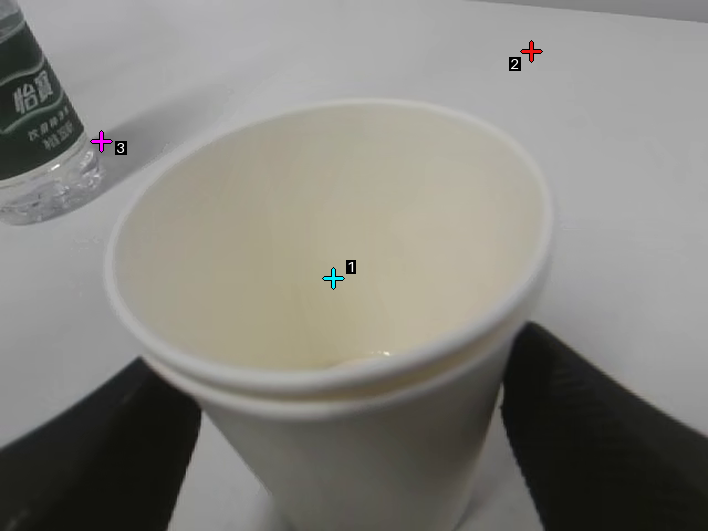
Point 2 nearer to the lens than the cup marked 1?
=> No.
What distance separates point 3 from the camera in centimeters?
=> 32.0
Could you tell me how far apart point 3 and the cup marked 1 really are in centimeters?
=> 24.0
